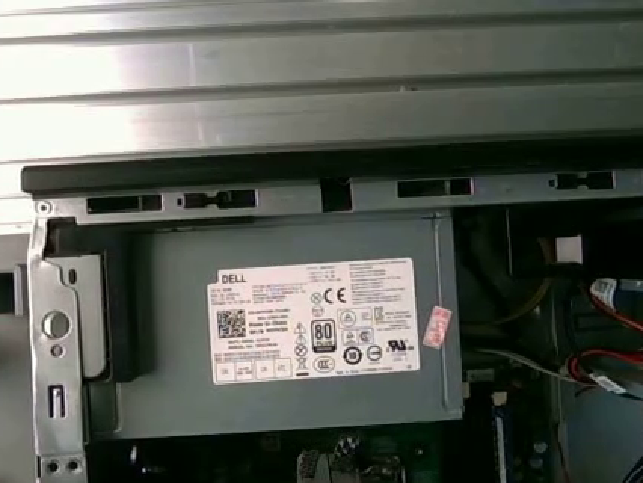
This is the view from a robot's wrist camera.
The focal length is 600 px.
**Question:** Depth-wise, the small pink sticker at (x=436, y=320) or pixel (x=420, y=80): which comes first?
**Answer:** the small pink sticker at (x=436, y=320)

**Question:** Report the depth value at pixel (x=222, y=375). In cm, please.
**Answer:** 22.0 centimeters

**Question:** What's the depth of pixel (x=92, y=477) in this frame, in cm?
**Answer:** 20.8 centimeters

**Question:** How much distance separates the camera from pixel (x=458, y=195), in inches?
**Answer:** 8.6 inches

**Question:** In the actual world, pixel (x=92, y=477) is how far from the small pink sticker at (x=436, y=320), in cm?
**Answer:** 13.7 centimeters

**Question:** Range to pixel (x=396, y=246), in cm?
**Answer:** 22.6 centimeters

